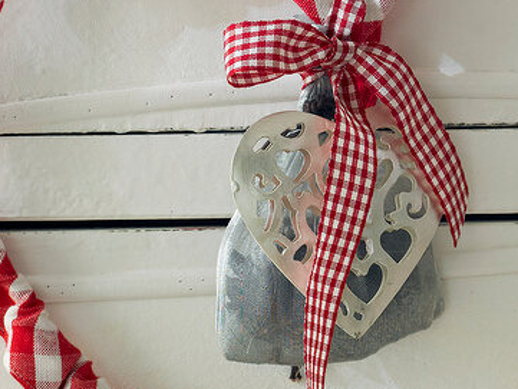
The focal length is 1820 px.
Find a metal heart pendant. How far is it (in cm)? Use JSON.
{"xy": [299, 204], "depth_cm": 98.0}
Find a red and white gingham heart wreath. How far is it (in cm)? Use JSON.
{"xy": [353, 27], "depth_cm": 97.5}
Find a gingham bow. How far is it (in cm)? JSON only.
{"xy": [347, 145], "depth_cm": 97.4}
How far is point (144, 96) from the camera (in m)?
1.008
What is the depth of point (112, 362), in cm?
101.8
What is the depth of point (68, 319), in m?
1.016
